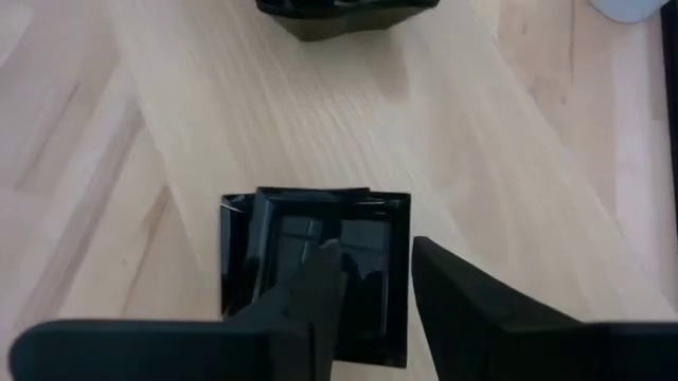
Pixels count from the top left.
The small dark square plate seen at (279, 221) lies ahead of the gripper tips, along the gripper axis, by 1.3 cm.
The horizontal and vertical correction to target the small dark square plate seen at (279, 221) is 3.2 cm to the left and 0.4 cm up.
